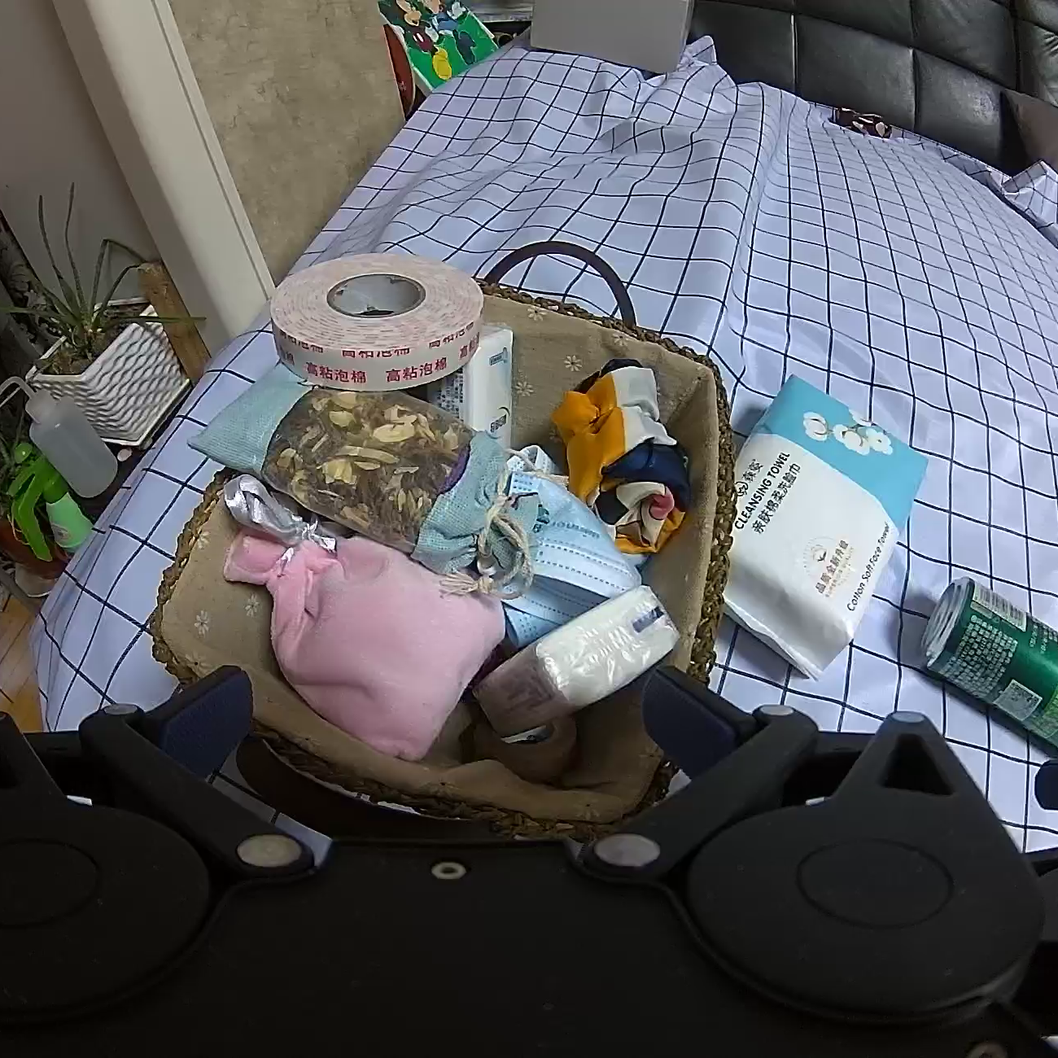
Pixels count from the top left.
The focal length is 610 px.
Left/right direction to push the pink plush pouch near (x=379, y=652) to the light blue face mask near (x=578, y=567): right.
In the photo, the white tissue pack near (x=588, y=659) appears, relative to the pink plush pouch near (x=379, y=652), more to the right.
